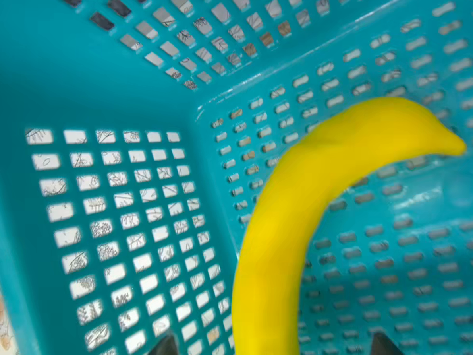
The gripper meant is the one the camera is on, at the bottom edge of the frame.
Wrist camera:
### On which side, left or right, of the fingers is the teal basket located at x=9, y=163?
Left.

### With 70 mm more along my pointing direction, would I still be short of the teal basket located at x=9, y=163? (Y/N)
N.

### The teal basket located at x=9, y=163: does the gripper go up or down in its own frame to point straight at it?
Up.

